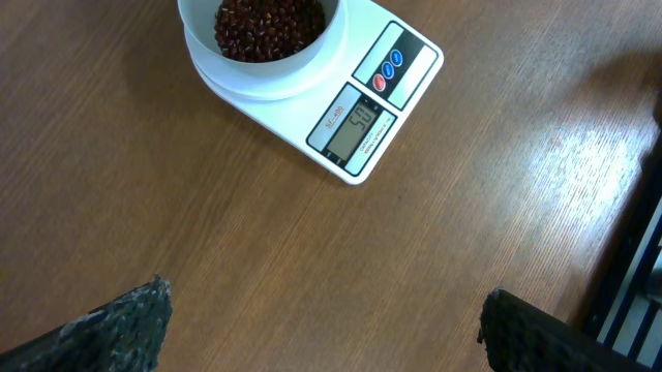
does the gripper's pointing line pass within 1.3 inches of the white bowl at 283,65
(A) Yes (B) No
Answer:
B
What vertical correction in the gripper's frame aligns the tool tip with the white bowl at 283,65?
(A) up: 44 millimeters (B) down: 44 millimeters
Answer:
A
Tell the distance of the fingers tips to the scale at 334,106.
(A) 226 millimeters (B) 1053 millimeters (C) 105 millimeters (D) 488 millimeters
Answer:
A
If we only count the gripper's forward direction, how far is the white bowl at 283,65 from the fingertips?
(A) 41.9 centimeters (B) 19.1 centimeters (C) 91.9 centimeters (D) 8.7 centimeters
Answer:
B
